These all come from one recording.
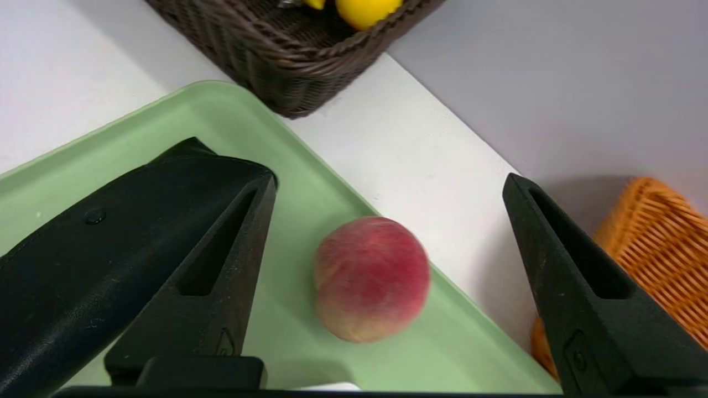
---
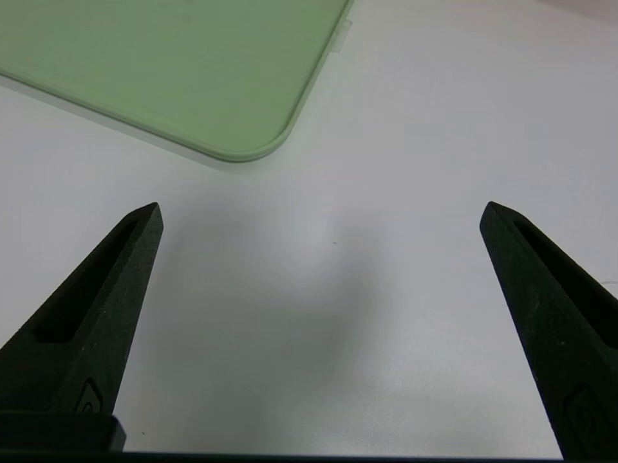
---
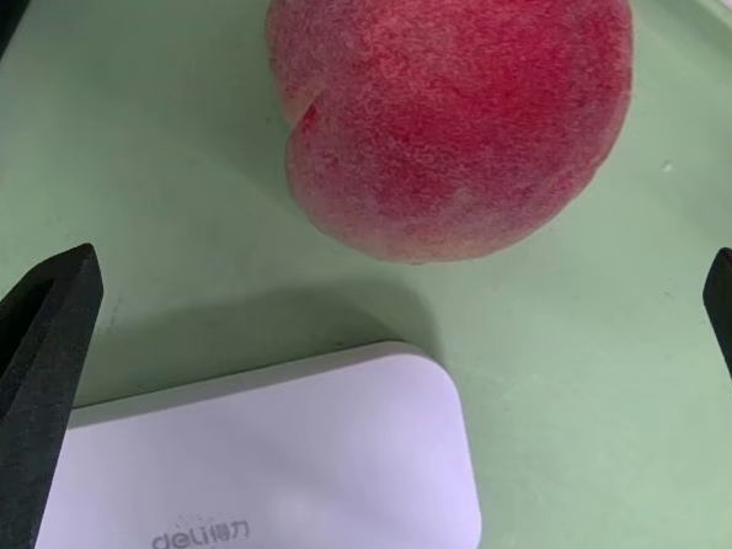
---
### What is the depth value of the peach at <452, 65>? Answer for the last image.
128 mm

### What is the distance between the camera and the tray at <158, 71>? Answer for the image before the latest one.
259 mm

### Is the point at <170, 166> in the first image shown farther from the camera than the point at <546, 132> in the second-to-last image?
No

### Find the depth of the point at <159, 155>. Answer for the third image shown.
193 mm

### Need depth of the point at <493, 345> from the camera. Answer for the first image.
267 mm

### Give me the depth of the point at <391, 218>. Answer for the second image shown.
241 mm

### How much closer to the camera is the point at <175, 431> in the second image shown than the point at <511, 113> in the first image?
147 mm

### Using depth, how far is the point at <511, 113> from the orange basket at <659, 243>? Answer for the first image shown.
167 mm

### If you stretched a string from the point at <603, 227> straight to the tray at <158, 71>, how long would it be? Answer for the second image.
285 mm

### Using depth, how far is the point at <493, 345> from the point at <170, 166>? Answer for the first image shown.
254 mm

